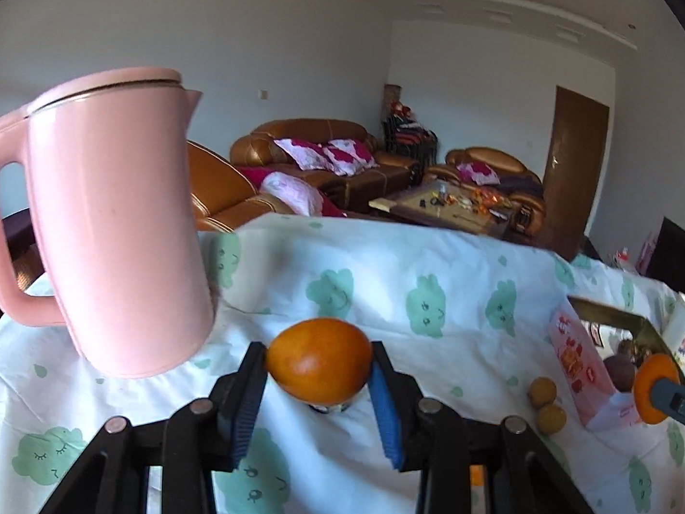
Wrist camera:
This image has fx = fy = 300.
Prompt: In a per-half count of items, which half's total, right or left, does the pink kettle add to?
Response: Left.

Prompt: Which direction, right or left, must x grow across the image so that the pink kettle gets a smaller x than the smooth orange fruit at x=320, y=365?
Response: Right.

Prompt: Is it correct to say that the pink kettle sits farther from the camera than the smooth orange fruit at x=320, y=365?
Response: Yes.

